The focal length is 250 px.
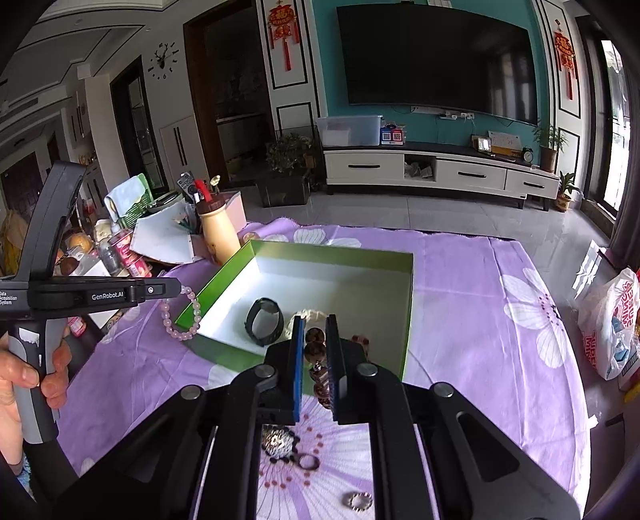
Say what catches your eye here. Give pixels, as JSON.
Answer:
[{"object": "pink bracelet", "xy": [182, 316]}]

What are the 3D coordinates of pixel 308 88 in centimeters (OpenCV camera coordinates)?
(-6.3, -145.3, 172.1)

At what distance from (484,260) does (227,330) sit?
488 mm

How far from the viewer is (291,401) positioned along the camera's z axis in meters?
0.06

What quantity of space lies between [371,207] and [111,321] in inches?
65.07

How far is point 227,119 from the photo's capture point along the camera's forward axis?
268.8 centimetres

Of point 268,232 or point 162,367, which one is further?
point 268,232

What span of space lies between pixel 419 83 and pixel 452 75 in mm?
306

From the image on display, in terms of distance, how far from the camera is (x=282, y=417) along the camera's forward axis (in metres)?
0.06

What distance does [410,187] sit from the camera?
5.776ft

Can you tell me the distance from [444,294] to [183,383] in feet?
1.37

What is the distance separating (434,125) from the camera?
5.366ft

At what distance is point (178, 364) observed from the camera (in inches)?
11.88

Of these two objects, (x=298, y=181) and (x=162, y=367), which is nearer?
(x=162, y=367)

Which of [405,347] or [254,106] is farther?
[254,106]

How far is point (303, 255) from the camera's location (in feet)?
1.33

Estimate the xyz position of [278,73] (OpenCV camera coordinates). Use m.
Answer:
(-0.327, -1.626, 1.681)

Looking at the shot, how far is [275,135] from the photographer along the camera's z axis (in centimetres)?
204.4
